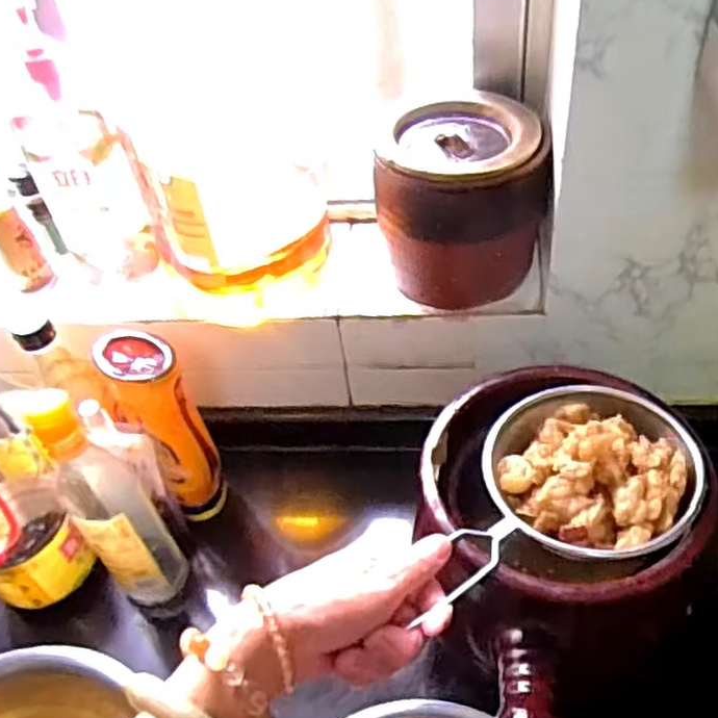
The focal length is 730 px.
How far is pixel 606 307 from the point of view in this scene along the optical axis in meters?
0.652

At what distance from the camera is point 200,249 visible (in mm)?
614

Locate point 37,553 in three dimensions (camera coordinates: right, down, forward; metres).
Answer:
(-0.283, 0.171, 0.639)

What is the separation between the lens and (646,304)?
649mm

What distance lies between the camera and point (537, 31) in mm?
637

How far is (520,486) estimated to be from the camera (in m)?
0.502

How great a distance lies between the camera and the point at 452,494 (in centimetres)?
52.5

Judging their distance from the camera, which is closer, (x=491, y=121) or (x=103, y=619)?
(x=491, y=121)

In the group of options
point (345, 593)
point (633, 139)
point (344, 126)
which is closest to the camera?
point (345, 593)

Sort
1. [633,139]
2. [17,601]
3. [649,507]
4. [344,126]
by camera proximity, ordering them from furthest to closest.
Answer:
[344,126]
[17,601]
[633,139]
[649,507]

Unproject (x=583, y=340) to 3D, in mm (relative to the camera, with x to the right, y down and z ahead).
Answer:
(206, -16, 675)

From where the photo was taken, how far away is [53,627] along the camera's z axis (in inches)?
29.86

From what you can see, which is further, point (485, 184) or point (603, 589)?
point (485, 184)

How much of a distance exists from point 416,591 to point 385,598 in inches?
1.91

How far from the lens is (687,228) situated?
0.590 metres

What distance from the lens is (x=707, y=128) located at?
1.729 ft

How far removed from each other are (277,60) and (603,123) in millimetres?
349

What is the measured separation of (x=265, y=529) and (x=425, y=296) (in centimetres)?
30.0

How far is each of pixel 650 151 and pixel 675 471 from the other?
0.232m

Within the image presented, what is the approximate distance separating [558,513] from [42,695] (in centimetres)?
43.2

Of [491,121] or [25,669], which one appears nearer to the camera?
[25,669]

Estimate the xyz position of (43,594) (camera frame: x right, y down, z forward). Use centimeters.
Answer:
(-29.0, 21.7, 66.5)

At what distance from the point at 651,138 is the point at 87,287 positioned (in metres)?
0.557
